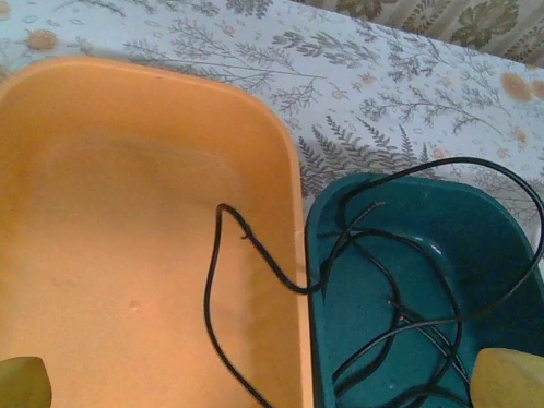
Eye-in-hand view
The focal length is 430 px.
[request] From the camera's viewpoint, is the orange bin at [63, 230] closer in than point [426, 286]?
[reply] Yes
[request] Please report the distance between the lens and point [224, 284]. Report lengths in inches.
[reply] About 10.5 in
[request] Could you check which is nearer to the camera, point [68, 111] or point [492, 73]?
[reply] Point [68, 111]
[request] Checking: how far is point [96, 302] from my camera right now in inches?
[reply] About 9.3 in
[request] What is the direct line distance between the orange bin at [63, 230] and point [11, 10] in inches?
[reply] About 6.9 in
